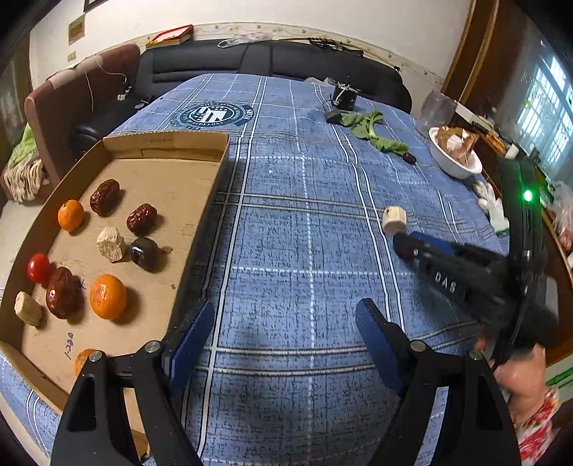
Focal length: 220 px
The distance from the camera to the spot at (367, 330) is 3.9 in.
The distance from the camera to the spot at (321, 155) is 11.6 in.
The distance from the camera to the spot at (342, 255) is 8.0 in.
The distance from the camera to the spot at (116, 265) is 6.0 in.
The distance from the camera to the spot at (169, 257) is 6.7 in.
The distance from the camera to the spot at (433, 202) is 11.3 in.
